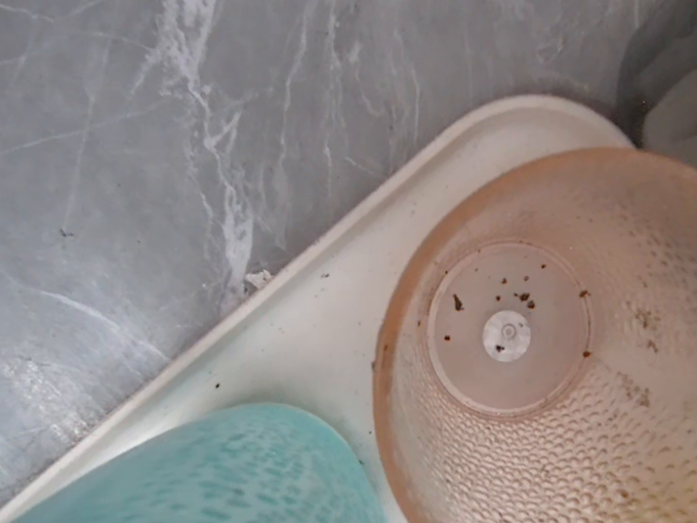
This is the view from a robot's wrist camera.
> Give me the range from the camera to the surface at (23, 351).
about 194 millimetres
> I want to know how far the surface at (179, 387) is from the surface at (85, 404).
about 27 millimetres
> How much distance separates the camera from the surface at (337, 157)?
about 190 millimetres
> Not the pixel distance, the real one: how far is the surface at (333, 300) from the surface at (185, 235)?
about 42 millimetres
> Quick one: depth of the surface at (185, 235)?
about 192 millimetres
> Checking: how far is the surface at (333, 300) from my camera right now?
about 188 millimetres
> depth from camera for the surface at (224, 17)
about 191 millimetres
